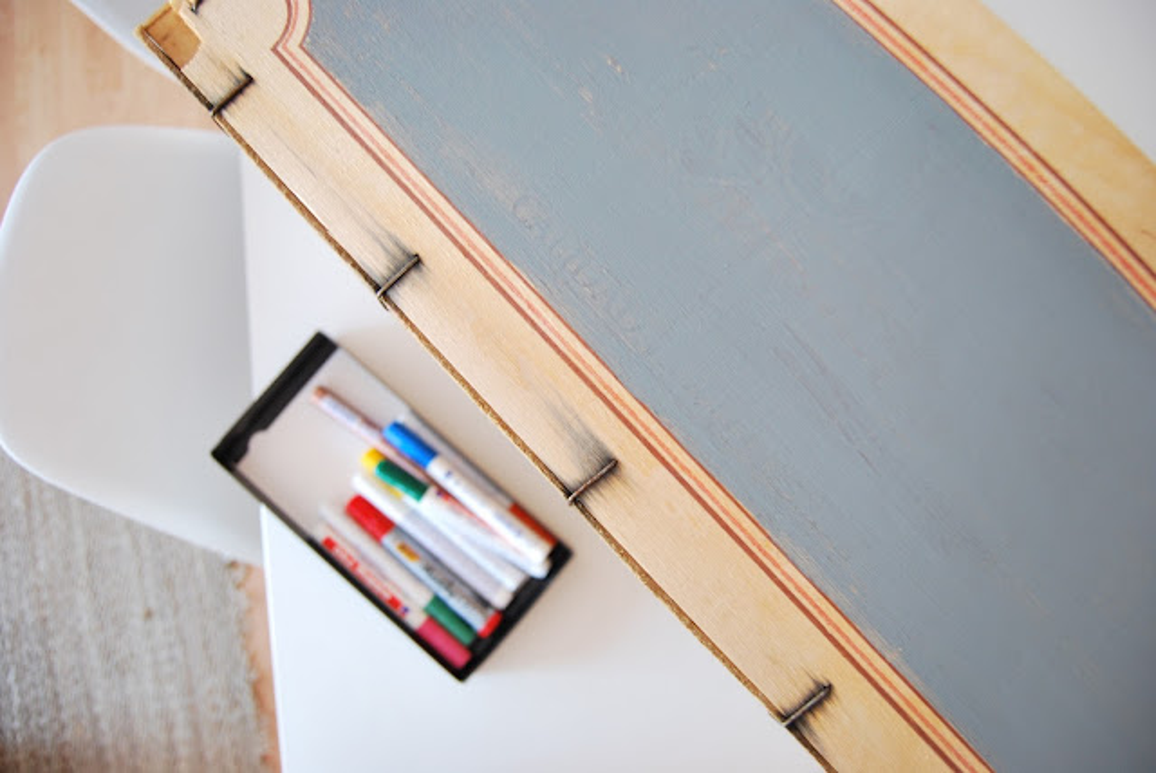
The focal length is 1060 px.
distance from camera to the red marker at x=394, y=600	26.9 inches
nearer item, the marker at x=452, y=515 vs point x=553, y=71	Point x=553, y=71
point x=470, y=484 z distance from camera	26.8 inches
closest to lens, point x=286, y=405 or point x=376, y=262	Point x=376, y=262
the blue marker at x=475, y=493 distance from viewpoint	26.6 inches
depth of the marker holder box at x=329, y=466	27.3 inches
